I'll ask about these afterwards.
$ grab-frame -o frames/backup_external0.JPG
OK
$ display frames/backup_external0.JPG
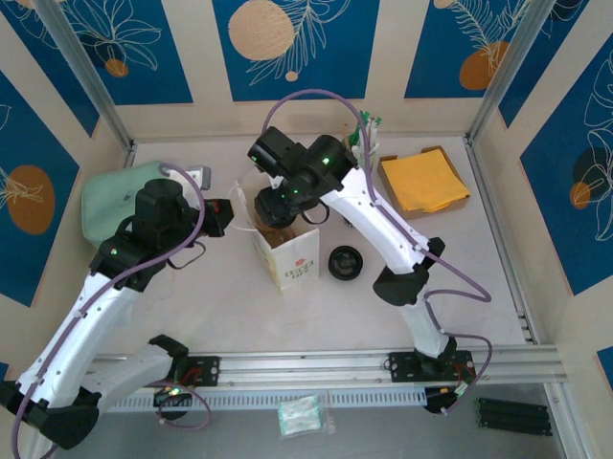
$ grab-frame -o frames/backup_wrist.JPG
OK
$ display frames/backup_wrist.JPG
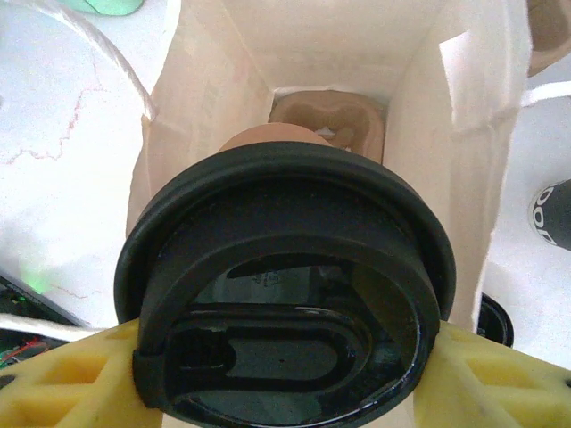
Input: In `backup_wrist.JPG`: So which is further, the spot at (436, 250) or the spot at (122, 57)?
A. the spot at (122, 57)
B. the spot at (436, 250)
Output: A
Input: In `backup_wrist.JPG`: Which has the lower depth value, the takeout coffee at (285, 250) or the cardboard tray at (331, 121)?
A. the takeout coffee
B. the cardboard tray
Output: A
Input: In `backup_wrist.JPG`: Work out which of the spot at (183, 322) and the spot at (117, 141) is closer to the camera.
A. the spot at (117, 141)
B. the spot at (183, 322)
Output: B
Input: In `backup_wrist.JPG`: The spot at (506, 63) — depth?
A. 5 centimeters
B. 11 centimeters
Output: B
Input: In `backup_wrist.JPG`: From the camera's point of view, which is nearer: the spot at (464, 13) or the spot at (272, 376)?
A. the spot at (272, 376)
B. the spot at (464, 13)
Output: A
